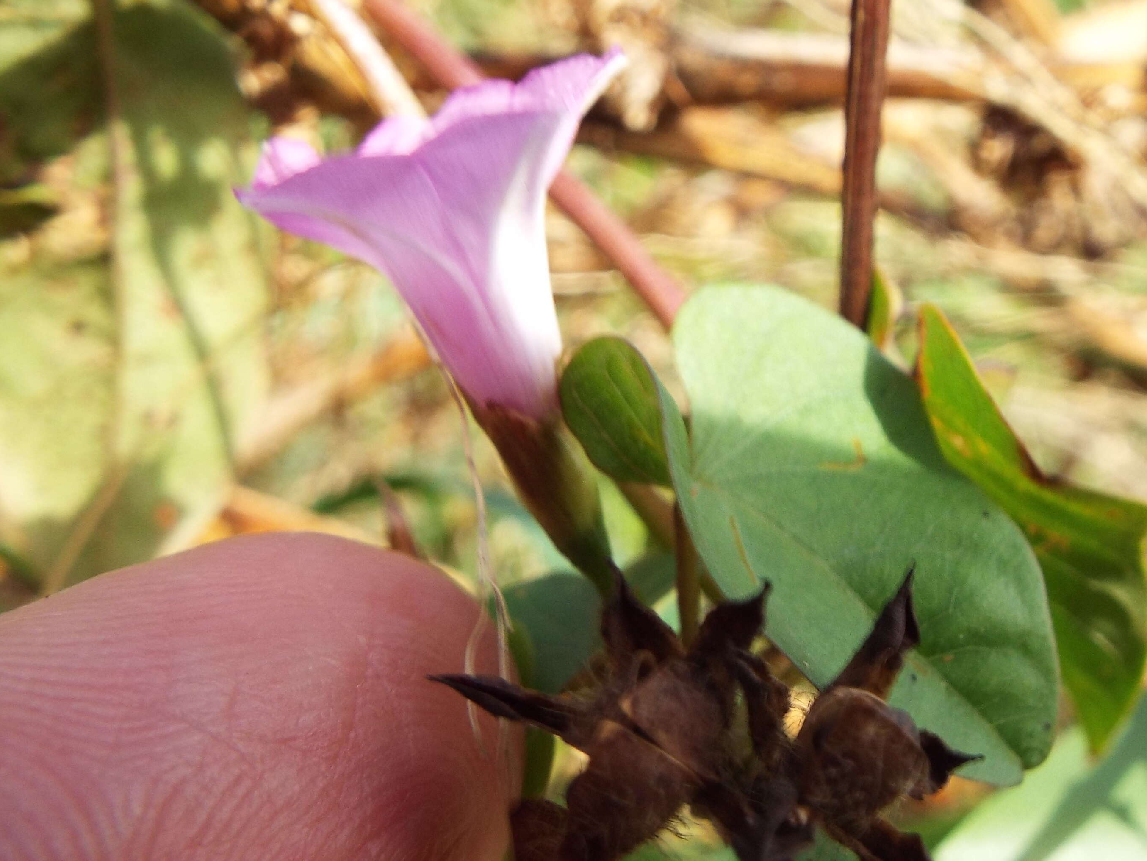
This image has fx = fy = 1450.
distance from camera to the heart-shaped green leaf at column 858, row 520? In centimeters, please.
5.4
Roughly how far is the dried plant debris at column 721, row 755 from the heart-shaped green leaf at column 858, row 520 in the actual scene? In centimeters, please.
1.1
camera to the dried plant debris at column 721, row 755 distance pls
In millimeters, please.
47
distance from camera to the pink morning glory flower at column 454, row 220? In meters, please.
0.051
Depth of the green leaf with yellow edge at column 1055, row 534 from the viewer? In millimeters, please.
61
